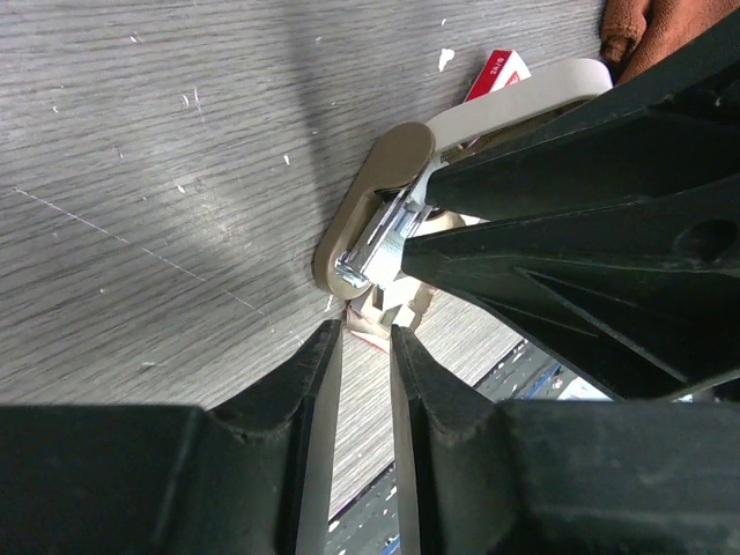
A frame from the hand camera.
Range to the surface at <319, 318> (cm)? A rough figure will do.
17 cm.
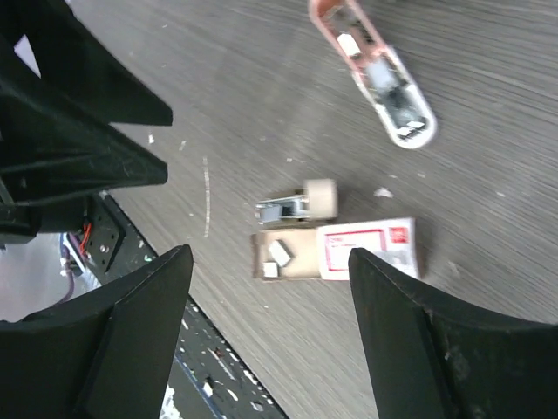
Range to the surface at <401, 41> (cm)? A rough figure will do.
23 cm.
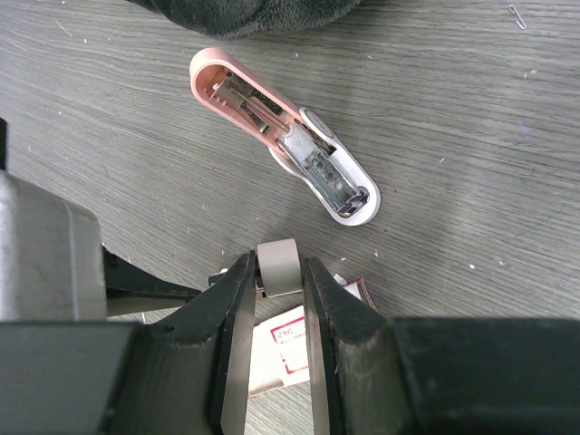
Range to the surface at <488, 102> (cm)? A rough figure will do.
16 cm.
